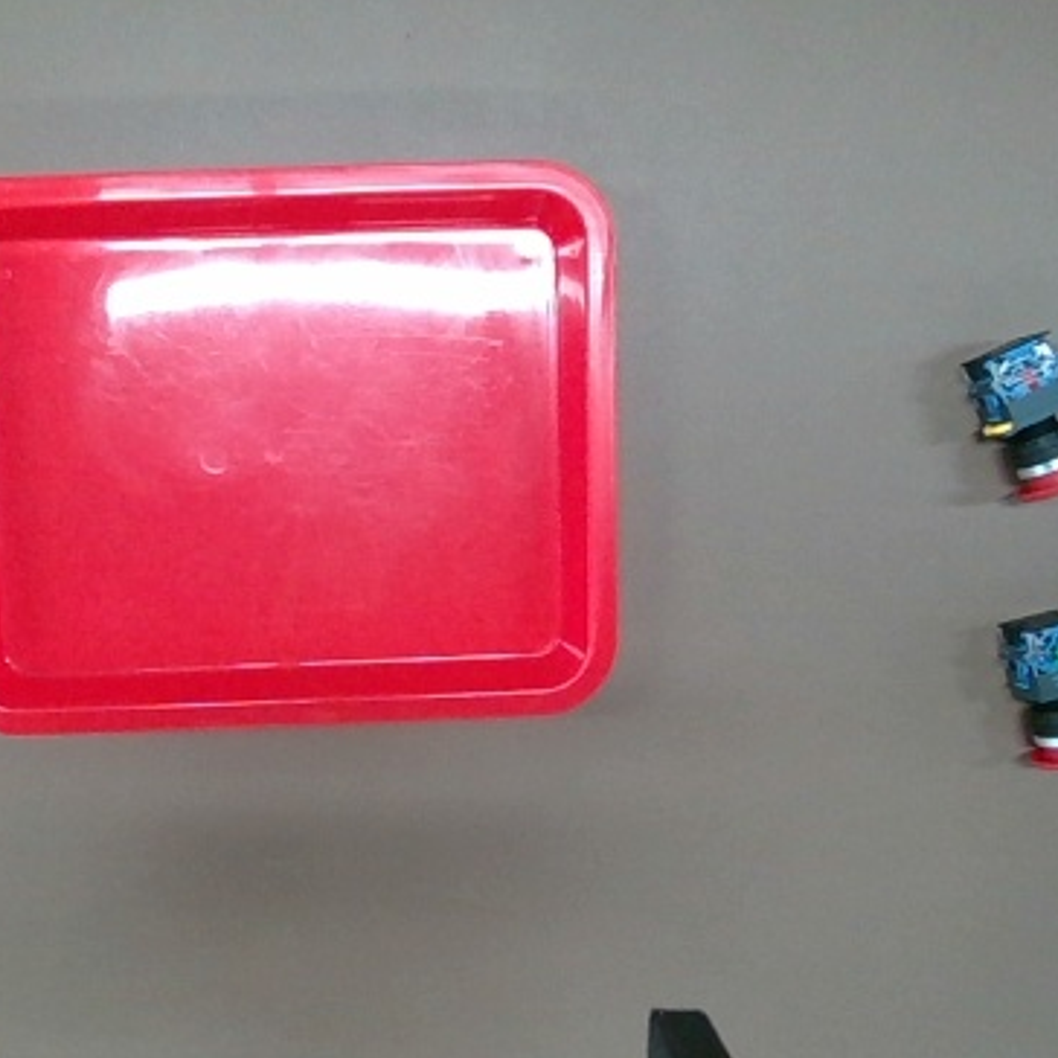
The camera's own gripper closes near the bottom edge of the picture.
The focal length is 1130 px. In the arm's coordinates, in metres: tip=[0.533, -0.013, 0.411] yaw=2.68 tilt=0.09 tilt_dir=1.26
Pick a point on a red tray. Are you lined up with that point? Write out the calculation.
Red tray: pixel (268, 428)
Spot straight below the gripper: (357, 586)
Gap right in the image ~ -0.042 m
Gap up in the image ~ 0.080 m
Image right, in the arm's axes = (cos(yaw), sin(yaw)) = (cos(2.68), sin(2.68)) = (-0.895, 0.445)
Image up, in the arm's axes = (-sin(yaw), cos(yaw)) = (-0.445, -0.895)
Move = gap right * image right + gap up * image up = -0.042 * (-0.895, 0.445) + 0.080 * (-0.445, -0.895) = (0.002, -0.090) m
Target = tip + move = (0.533, -0.013) + (0.002, -0.090) = (0.535, -0.103) m
Distance to move = sqrt(0.002**2 + (-0.090)**2) = 0.090 m
Lined up (within 0.02 m)? 0.090 >= 0.02, so no
